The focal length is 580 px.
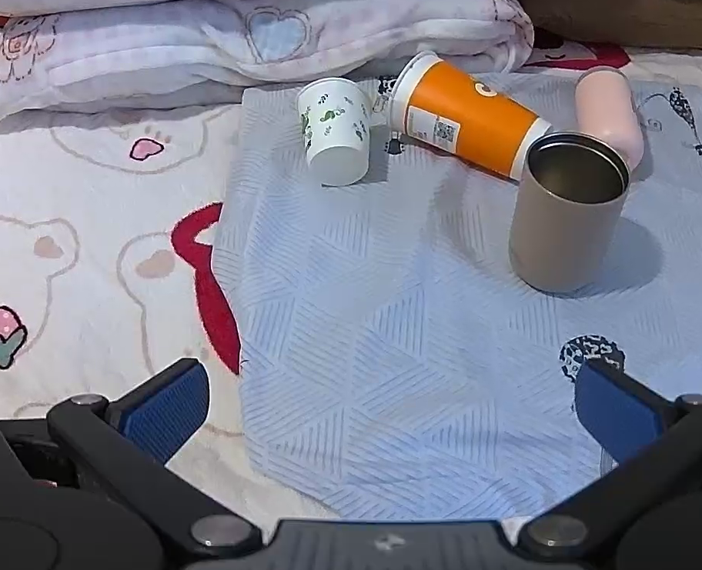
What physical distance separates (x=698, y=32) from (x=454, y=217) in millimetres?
498

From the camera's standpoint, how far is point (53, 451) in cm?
8.7

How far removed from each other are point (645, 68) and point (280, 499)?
0.647 meters

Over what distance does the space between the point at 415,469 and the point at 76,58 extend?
0.510m

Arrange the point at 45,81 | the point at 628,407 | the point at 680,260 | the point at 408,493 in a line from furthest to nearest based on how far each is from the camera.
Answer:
the point at 45,81, the point at 680,260, the point at 408,493, the point at 628,407

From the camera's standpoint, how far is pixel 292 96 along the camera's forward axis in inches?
22.84

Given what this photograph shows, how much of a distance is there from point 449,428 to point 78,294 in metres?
0.328

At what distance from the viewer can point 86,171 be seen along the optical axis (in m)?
0.550

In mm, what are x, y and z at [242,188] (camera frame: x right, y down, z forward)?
(-99, -87, 509)

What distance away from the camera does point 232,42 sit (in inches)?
21.74

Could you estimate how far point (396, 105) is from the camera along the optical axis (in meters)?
0.488

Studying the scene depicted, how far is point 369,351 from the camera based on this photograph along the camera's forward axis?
1.317 ft

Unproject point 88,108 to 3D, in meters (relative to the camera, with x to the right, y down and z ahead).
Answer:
(-0.309, -0.197, 0.595)

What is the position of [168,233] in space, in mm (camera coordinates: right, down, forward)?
(-167, -45, 505)

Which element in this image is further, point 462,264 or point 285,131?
point 285,131

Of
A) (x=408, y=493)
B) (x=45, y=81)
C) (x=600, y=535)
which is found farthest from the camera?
(x=45, y=81)

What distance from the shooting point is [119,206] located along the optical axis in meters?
0.524

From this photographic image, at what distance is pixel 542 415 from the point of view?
1.194 ft

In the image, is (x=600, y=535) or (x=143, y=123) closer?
(x=600, y=535)

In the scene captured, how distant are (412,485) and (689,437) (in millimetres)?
286

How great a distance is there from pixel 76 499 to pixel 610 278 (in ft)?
1.428

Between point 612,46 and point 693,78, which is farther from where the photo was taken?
point 612,46

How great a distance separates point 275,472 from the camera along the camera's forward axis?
358mm
